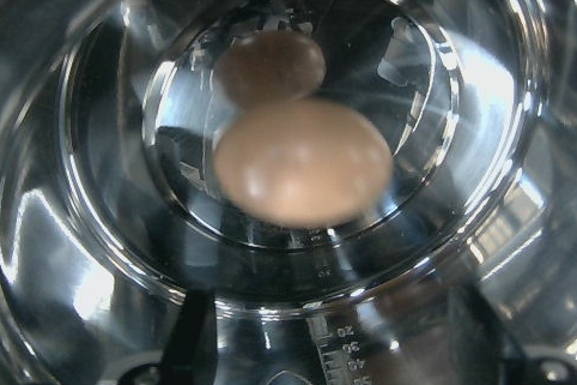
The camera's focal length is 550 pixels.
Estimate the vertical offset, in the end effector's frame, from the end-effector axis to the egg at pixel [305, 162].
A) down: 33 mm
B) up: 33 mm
B
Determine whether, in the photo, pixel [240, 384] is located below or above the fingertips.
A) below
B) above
A
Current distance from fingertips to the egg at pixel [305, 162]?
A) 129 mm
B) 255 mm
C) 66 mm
C
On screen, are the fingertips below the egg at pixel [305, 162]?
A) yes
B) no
A
